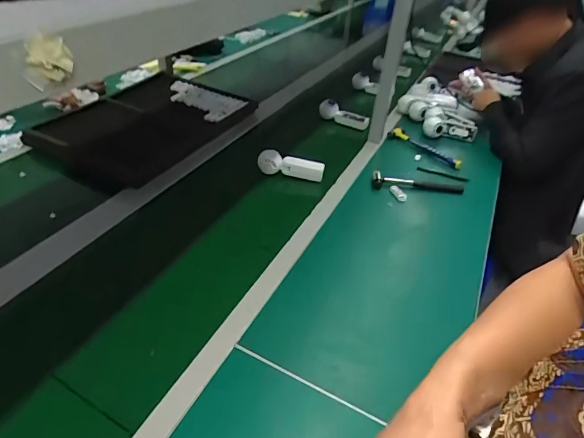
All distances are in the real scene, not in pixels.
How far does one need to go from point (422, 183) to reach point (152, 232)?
75.5 cm

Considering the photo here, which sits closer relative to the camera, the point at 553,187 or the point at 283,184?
the point at 283,184

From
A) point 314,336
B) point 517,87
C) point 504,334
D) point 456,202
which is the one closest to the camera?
point 504,334

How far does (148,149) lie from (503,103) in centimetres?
123.0

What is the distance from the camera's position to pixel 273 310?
0.675m

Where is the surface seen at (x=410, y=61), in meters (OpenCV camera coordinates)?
(0.674, -0.896, 2.171)

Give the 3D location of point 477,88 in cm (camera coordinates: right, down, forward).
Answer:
(66.4, -46.7, 136.6)

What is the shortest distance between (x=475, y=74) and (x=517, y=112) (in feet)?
0.869

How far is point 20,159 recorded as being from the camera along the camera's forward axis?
3.548ft

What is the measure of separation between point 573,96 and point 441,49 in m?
1.416

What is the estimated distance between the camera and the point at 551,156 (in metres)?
1.100

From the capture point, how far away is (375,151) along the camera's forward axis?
1.150 m

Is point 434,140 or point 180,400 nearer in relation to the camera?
point 180,400

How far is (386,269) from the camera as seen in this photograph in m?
0.855

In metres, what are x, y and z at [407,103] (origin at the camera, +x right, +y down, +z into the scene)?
(0.430, -0.427, 1.411)

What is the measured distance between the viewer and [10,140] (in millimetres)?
1087

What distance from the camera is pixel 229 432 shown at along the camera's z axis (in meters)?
0.529

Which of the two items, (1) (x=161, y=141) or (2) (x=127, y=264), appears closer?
(2) (x=127, y=264)

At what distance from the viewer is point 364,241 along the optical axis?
0.860 m

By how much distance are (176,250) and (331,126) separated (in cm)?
70.6

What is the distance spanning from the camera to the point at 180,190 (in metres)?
0.974

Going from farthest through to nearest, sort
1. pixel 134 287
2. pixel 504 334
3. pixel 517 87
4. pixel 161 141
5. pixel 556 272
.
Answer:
1. pixel 517 87
2. pixel 161 141
3. pixel 134 287
4. pixel 556 272
5. pixel 504 334

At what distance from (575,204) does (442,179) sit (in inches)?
23.61
